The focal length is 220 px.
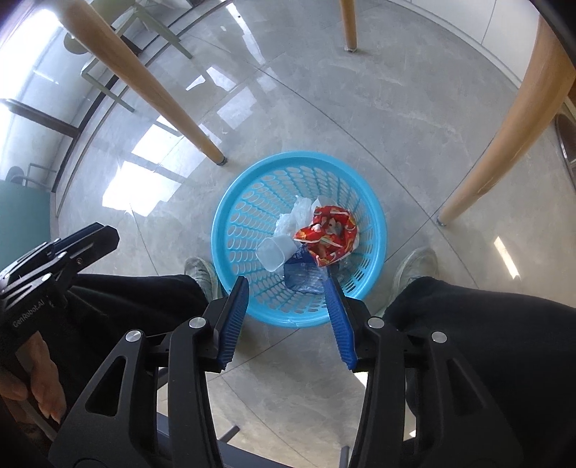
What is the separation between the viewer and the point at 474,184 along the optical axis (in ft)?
0.803

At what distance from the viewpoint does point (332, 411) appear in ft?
1.539

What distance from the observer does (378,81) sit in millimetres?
547

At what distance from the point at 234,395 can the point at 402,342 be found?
73.1cm

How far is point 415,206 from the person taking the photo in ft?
1.598

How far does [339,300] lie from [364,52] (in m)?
0.852

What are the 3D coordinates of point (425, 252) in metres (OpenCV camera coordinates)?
(0.314, 0.055, 0.432)

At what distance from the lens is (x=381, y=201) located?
514 millimetres

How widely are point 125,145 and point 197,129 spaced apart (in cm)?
77.4

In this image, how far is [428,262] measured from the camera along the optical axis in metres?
0.418

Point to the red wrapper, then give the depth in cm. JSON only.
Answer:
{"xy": [329, 236], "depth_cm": 36.8}

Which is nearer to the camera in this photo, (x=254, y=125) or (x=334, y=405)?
(x=334, y=405)

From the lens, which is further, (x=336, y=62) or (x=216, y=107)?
(x=216, y=107)

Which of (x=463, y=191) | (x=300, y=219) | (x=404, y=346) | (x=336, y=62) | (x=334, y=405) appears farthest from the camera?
(x=336, y=62)

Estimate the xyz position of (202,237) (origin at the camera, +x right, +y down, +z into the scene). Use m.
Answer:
(-0.259, 0.028, 0.643)

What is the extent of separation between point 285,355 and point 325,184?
0.452 m

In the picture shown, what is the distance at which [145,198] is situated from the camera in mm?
750

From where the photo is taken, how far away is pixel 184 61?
84.3 cm
